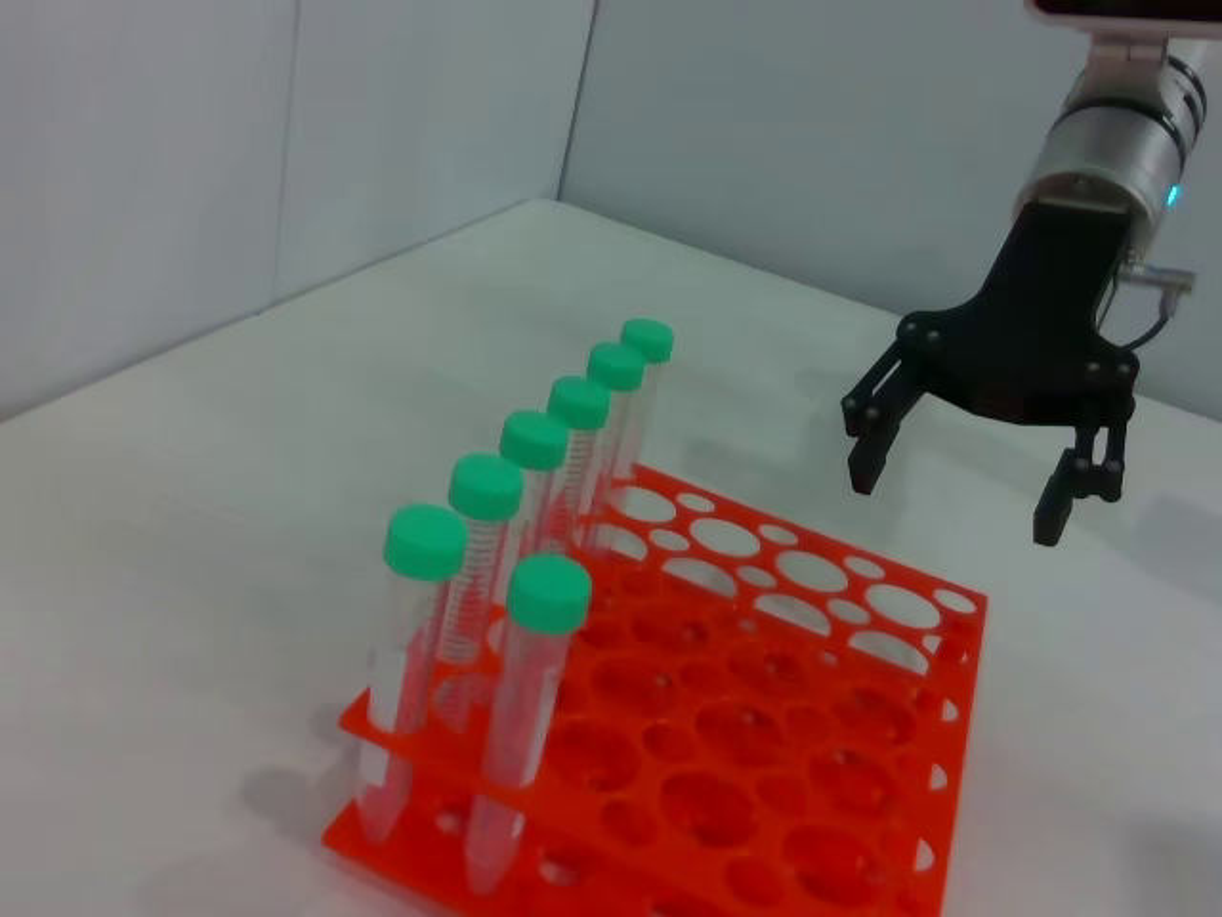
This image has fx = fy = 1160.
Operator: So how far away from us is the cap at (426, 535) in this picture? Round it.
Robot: 30cm
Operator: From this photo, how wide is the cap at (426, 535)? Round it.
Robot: 2cm
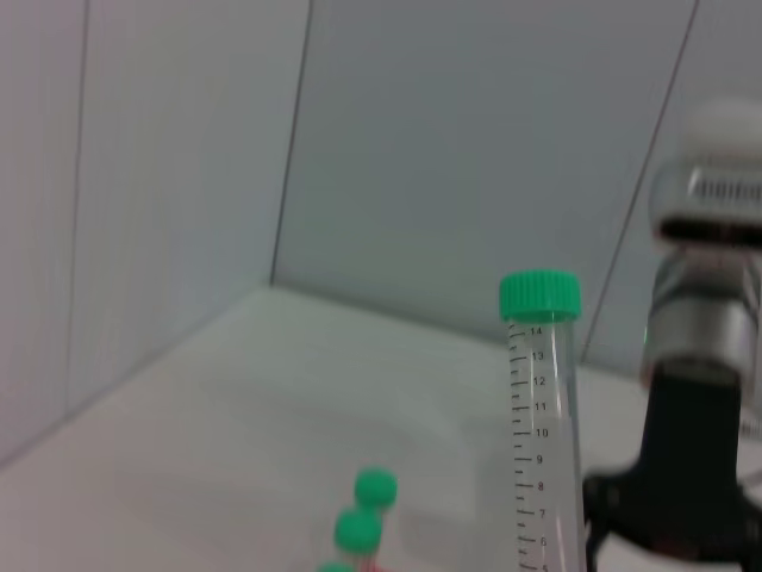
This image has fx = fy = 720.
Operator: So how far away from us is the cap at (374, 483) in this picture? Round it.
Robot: 35cm
